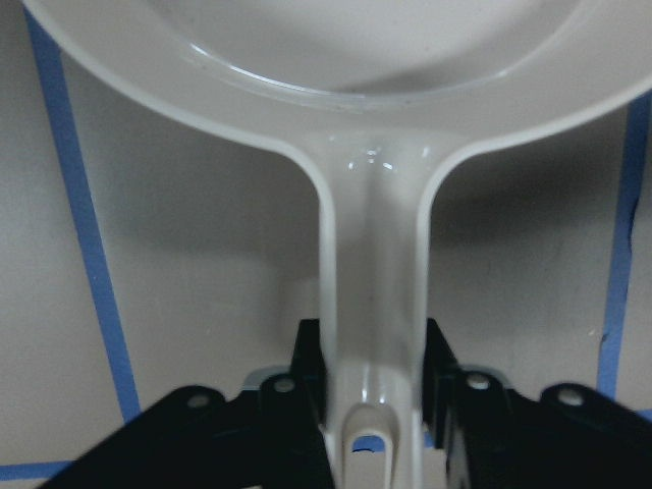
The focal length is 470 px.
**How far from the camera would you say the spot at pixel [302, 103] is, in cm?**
roughly 16.9 centimetres

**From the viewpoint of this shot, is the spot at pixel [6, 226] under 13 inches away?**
yes

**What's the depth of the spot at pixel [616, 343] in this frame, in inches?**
roughly 9.0 inches

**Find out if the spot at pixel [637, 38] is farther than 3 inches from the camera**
yes

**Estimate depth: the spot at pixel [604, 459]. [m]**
roughly 0.088 metres

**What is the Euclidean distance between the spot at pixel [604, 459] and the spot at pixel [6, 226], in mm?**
roughly 232 millimetres

